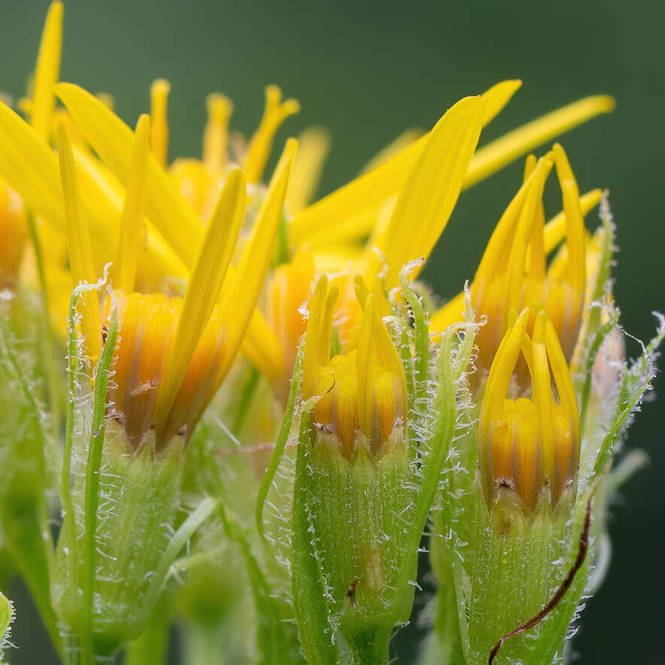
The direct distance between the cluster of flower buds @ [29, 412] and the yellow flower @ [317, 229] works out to 10mm.
